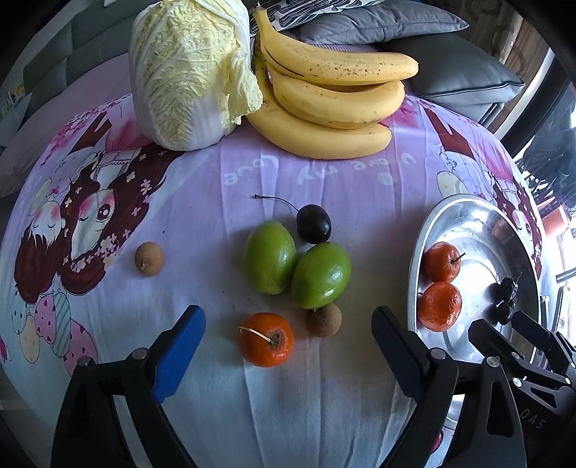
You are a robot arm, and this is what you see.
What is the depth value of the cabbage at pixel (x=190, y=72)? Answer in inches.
About 4.2 inches from the camera.

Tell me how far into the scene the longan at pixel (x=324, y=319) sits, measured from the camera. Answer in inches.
The longan at pixel (x=324, y=319) sits about 5.5 inches away.

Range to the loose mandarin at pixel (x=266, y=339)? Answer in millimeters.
Somewhere near 120 millimeters.

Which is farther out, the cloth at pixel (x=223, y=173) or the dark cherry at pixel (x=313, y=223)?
The cloth is further.

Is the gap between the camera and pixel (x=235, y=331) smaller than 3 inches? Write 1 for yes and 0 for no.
0

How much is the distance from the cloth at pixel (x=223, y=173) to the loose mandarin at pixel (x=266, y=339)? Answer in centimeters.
About 15.1 centimeters apart.

